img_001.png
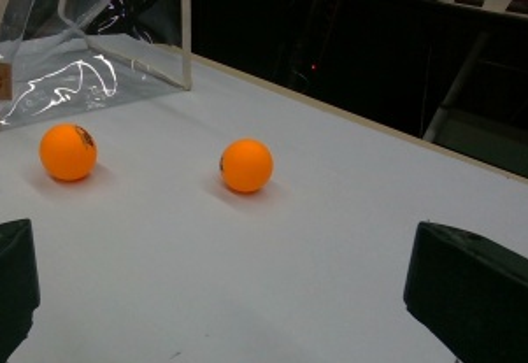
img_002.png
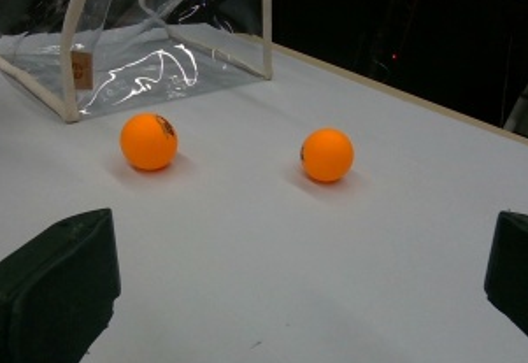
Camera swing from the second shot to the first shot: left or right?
Right

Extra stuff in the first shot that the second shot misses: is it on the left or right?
Right

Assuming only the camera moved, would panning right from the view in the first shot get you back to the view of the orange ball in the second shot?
No

